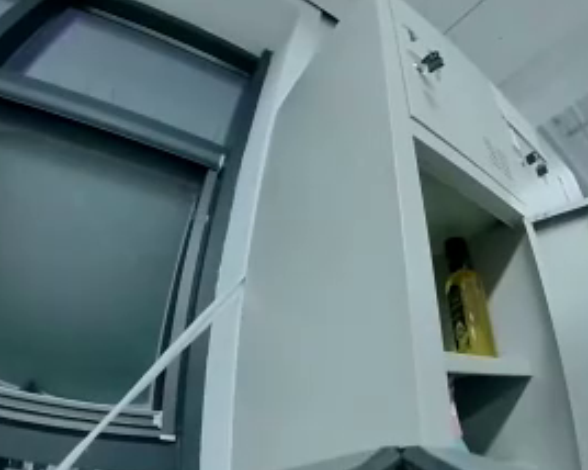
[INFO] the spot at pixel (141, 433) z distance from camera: 65.7 centimeters
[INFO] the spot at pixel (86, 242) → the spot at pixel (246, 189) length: 49.4 centimeters
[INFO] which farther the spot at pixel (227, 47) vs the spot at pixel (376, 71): the spot at pixel (227, 47)
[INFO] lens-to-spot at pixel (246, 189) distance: 91.1 centimeters
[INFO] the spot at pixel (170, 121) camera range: 130.2 centimeters
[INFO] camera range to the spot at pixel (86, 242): 94.7 centimeters
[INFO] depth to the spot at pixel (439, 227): 46.6 centimeters
